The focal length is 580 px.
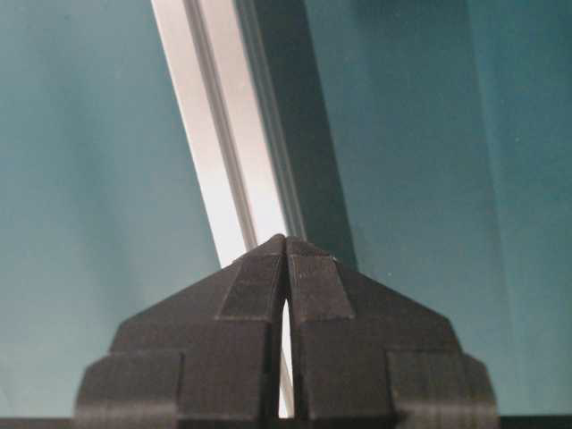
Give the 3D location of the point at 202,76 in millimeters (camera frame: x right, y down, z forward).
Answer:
(-28, -51, 204)

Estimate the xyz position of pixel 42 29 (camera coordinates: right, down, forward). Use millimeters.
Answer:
(-108, -87, 261)

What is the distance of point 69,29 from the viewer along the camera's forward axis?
0.854 feet

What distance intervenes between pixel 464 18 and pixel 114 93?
0.16 metres

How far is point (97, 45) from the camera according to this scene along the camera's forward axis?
10.28 inches

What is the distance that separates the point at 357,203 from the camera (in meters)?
0.27

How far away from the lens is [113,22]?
25.8cm

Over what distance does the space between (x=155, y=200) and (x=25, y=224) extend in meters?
0.07

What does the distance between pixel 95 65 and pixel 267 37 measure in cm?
8.0

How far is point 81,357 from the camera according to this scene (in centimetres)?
30.5

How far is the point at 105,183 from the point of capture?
0.28 m

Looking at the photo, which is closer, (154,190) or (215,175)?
(215,175)

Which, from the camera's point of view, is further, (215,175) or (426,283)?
(426,283)

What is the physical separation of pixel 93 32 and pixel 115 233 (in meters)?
0.09

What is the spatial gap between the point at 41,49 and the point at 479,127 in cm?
19.9

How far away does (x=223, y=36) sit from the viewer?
0.665ft

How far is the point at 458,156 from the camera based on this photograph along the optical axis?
0.26m

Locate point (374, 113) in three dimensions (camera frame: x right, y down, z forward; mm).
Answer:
(41, -48, 257)

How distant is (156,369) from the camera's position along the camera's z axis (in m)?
0.07

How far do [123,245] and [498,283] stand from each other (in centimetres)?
18.2
